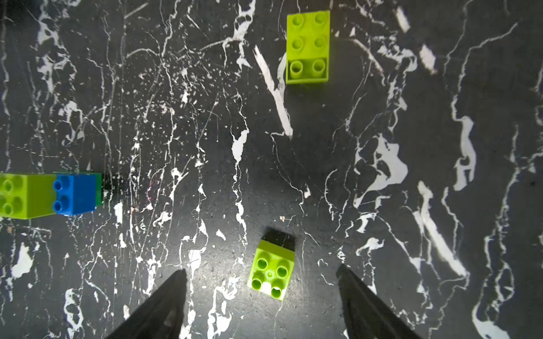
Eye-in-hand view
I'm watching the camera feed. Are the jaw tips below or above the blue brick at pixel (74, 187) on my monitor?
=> below
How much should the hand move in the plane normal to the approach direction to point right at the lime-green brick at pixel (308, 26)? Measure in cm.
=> right 3.2 cm, then up 11.5 cm
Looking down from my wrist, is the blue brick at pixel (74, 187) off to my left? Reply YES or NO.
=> YES
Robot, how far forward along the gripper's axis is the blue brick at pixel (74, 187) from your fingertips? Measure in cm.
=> roughly 7.4 cm
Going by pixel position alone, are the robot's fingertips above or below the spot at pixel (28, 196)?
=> below
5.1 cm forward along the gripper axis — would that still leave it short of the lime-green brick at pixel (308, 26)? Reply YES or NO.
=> YES
